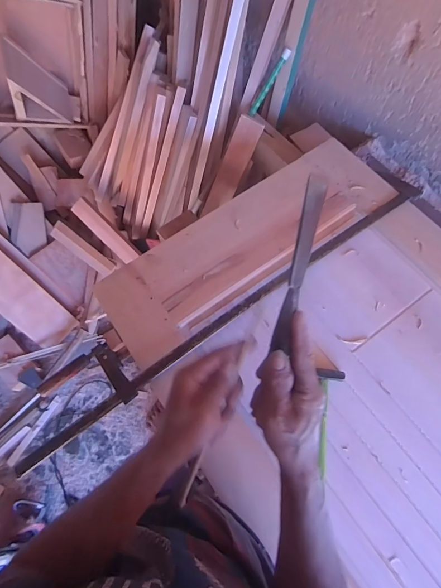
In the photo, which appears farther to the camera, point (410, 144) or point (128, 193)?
point (128, 193)

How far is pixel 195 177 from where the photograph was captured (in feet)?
3.859

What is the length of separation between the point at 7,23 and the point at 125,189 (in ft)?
2.473

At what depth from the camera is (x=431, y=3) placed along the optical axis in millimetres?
705

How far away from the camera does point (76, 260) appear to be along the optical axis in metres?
1.482

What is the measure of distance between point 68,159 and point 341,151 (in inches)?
49.42

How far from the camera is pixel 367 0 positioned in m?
0.809

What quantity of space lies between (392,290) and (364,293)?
6.5 cm

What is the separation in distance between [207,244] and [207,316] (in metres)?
0.184

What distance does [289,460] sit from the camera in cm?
34.3

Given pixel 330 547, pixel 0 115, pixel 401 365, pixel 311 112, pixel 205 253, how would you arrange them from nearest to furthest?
pixel 330 547 < pixel 401 365 < pixel 205 253 < pixel 311 112 < pixel 0 115

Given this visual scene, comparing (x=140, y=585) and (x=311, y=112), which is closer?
(x=140, y=585)

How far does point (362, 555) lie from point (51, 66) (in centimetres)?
196.1

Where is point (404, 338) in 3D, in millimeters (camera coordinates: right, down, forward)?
(398, 96, 716)

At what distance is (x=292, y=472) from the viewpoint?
346mm

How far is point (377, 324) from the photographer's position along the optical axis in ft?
2.413

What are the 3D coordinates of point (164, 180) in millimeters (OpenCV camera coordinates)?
(-214, -439, 1276)

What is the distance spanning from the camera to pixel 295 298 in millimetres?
357

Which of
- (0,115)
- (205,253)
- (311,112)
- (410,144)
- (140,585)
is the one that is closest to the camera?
(140,585)

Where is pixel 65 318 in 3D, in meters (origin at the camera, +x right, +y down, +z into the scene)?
(-0.684, 0.107, 1.459)

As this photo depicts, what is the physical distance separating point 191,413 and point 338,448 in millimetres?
444

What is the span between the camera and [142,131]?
4.097ft

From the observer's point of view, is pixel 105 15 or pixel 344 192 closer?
pixel 344 192
